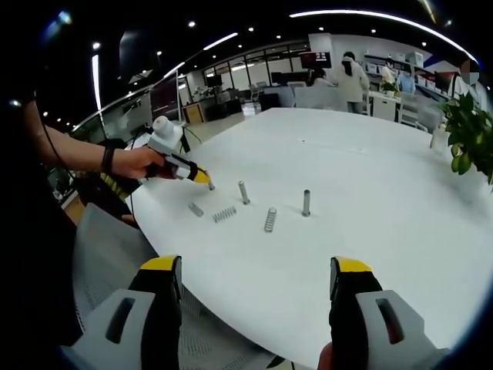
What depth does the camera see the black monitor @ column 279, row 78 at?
Approximately 445.9 cm
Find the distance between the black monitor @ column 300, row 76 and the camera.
Approximately 425.8 cm
